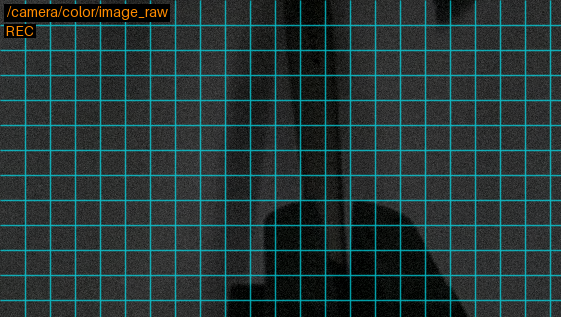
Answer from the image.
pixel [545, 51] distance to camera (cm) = 22.5
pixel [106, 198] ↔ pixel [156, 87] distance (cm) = 4.5
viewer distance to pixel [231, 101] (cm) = 20.3
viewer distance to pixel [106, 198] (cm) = 17.8
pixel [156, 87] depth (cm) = 20.4
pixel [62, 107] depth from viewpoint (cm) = 19.7
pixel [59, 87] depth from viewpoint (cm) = 20.2
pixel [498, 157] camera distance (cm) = 19.5
